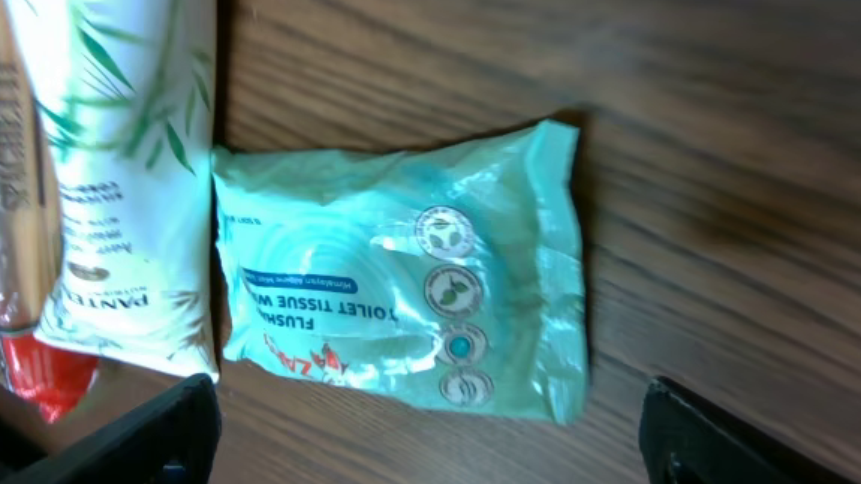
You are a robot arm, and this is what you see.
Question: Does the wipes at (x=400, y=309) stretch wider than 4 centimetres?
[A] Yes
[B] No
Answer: [A]

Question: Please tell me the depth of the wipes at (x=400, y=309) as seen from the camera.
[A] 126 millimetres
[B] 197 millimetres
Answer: [A]

